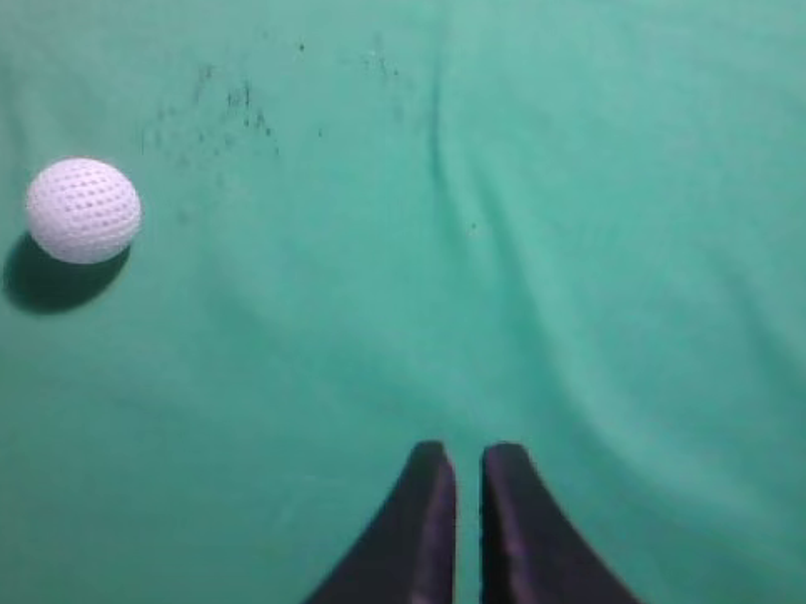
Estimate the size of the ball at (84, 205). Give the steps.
Actual size ≈ 4.0 cm
Edge pixels: (84, 157), (84, 264)
Size in the image = 264 − 157 = 107 px
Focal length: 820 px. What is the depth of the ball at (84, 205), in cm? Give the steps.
Depth = focal length × actual size ÷ size in the image = 820 × 4.0 ÷ 107 = 30.7 cm
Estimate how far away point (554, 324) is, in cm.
33.4
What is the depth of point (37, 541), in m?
0.30
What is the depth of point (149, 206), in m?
0.34
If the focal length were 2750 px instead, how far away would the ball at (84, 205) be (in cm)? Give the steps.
Depth = focal length × actual size ÷ size in the image = 2750 × 4.0 ÷ 107 = 102.8 cm
